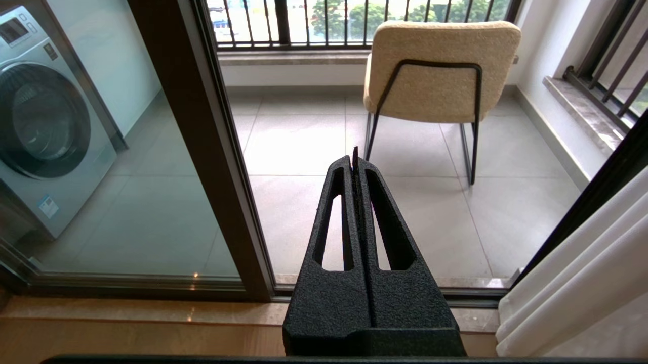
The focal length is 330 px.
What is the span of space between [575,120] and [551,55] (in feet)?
1.624

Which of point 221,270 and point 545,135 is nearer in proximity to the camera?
point 221,270

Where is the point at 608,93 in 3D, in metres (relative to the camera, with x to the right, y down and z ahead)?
(1.396, -0.468, 1.570)

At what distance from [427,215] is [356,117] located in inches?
33.99

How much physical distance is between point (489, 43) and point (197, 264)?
1.303 meters

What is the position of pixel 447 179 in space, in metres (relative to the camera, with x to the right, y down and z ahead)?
(0.666, -0.050, 1.737)

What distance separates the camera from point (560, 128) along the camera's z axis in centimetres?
179.5

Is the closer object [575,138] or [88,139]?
[88,139]

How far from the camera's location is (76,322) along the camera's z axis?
123.3cm

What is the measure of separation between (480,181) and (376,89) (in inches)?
30.39

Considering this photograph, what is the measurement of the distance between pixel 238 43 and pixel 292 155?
3.175 feet

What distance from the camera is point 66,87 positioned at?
63.3cm

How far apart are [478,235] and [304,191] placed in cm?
85.5

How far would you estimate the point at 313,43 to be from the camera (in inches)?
87.50

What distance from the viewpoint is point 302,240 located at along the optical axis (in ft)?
4.840

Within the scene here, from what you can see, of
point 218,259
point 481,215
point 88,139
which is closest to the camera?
point 88,139

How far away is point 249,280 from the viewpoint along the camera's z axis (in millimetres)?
1130

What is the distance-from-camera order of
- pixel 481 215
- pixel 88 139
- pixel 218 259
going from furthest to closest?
pixel 481 215
pixel 218 259
pixel 88 139

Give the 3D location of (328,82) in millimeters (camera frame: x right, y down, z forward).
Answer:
(45, -751, 2317)

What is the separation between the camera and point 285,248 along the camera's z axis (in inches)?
57.64

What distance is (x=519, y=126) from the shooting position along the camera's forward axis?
6.729 ft

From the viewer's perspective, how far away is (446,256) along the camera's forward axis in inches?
55.22

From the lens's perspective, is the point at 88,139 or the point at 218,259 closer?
the point at 88,139
